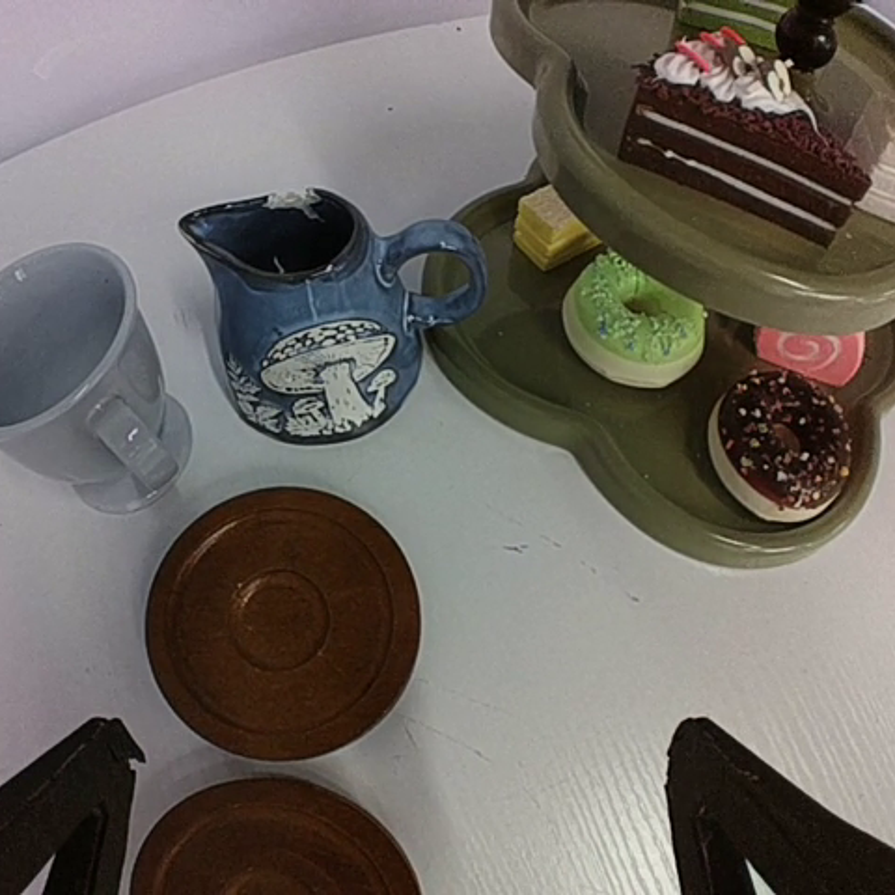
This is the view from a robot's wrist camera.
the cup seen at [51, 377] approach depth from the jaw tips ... 164 millimeters
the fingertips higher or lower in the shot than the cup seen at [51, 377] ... lower
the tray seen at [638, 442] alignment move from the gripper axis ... right 101 millimeters, down 27 millimeters
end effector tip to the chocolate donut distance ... 215 millimeters
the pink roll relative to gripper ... right 207 millimeters, up 10 millimeters, forward 194 millimeters
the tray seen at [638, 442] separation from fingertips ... 204 millimeters
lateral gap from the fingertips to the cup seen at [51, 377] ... left 149 millimeters
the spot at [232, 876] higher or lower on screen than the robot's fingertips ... lower
